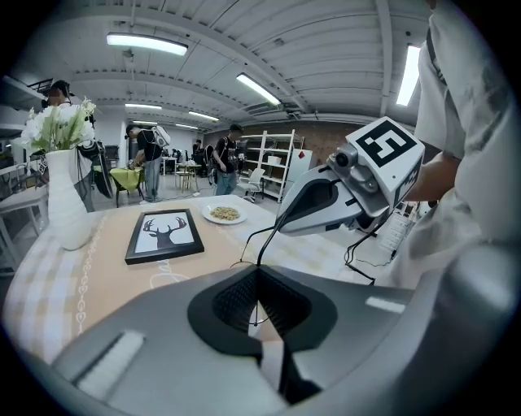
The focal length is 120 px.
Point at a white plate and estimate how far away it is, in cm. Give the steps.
Location: (208, 207)
Edges: (202, 214), (246, 214)
Size in pixels = 246 − 202 = 44 px
True size ≈ 15.0 cm
Distance = focal length × true size / size in pixels = 120 × 15.0 / 44 = 40.9 cm
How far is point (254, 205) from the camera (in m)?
0.55
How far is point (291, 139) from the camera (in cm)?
297.4
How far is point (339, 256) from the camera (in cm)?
28.6
